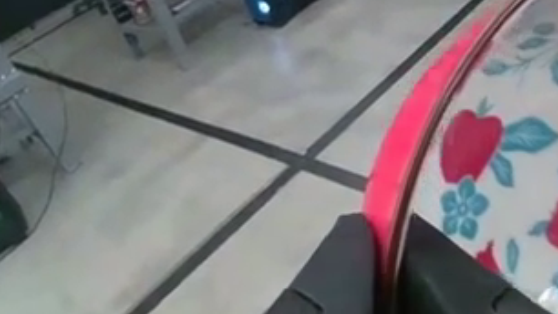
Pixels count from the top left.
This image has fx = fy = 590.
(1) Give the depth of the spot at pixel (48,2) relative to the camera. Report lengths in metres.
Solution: 4.967m.
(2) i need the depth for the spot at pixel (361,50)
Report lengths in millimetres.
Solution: It's roughly 2926mm from the lens.
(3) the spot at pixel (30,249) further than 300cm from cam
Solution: nope
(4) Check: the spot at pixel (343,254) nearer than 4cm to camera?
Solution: nope
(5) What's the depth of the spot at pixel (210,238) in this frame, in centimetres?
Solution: Approximately 220.4cm.
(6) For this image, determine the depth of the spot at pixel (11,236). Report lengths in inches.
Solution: The camera is 104.4in from the spot at pixel (11,236).
